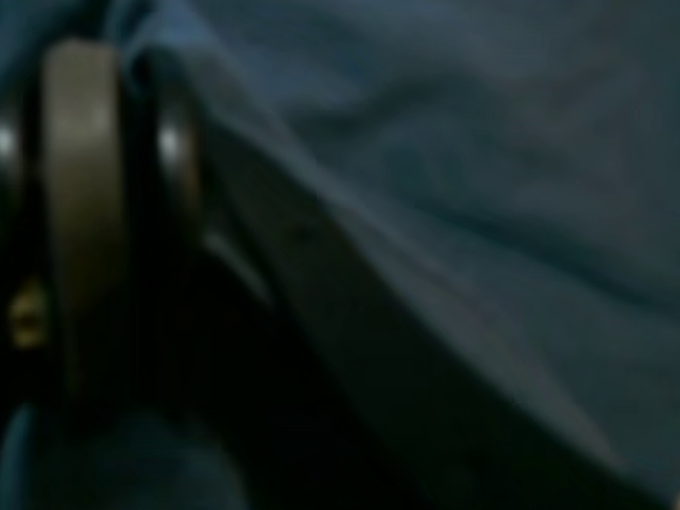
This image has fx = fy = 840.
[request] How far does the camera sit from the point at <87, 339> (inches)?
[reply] 3.7 inches.
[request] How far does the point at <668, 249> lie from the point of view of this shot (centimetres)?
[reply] 17.7 centimetres.
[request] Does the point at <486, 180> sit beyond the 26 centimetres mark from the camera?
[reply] No.
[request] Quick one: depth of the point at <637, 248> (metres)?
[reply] 0.173 metres.
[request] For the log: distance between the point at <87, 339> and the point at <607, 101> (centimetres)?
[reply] 11.4 centimetres.
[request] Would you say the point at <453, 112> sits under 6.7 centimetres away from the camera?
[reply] No.
